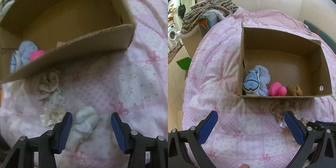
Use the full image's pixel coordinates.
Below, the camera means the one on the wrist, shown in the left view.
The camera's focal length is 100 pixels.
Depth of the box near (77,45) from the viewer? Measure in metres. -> 0.080m
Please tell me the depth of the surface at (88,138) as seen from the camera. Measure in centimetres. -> 11.9cm
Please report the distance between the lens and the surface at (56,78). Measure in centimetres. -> 14.9cm
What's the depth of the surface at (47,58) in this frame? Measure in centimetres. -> 9.6cm
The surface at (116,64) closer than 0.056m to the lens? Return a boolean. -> False
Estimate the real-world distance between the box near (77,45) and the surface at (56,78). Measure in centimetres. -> 8.2cm
